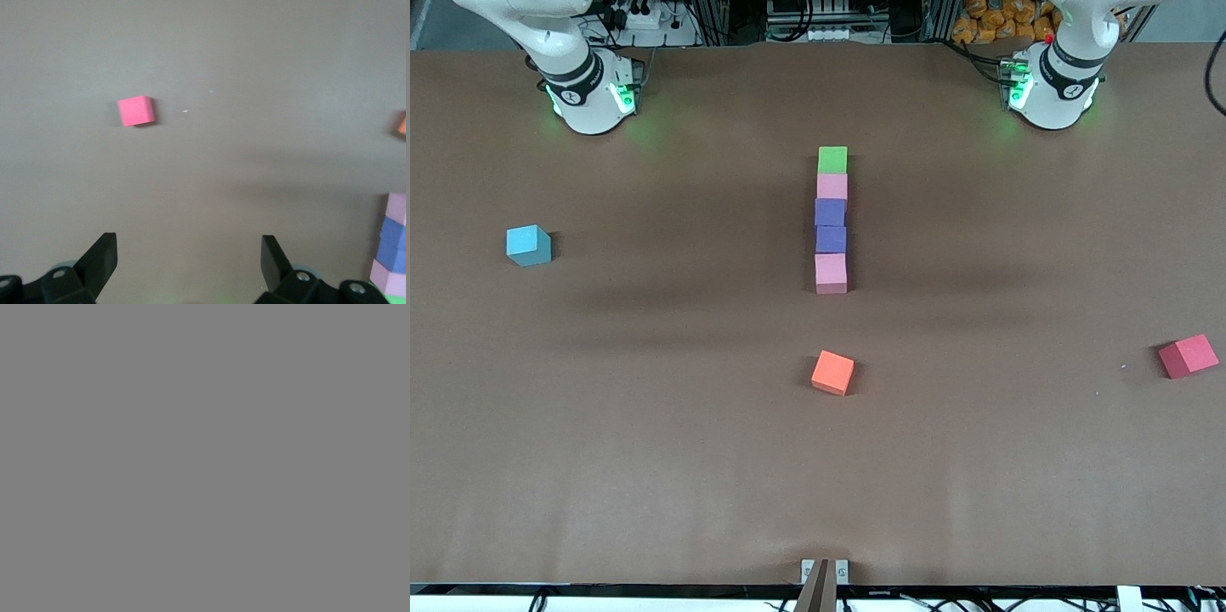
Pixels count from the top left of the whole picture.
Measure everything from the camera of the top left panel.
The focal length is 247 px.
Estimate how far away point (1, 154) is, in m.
0.629
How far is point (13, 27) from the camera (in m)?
0.582
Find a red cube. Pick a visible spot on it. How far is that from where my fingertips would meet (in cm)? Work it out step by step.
Where the fingertips would meet: at (189, 247), depth ≈ 16.4 cm
Red cube: at (136, 111), depth ≈ 54.5 cm
Ahead = object depth − fingertip depth = 54.5 − 16.4 = 38.1 cm
Right of the fingertips ≈ -14.1 cm
Down from the fingertips ≈ -15.9 cm
Distance = √(ahead² + right² + down²) = √(38.1² + (-14.1)² + (-15.9)²) = 43.6 cm
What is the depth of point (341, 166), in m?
0.615
